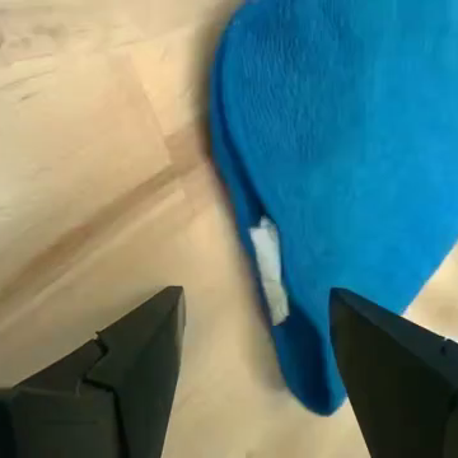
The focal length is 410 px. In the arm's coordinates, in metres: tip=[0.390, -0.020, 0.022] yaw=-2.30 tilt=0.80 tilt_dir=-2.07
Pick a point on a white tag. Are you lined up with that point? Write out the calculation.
White tag: at (269, 267)
Going straight down, the gripper lands at: (216, 291)
Error right in the image ≈ 0.016 m
Error up in the image ≈ 0.005 m
Image right, in the arm's axes = (cos(yaw), sin(yaw)) = (cos(-2.30), sin(-2.30)) = (-0.666, -0.746)
Image up, in the arm's axes = (-sin(yaw), cos(yaw)) = (0.746, -0.666)
Move = error right × image right + error up × image up = 0.016 × (-0.666, -0.746) + 0.005 × (0.746, -0.666) = (-0.007, -0.015) m
New position = tip + move = (0.390, -0.020) + (-0.007, -0.015) = (0.383, -0.035) m
Distance to move = √((-0.007)² + (-0.015)²) = 0.017 m
Lined up (within 0.02 m)? 0.017 < 0.02, so yes
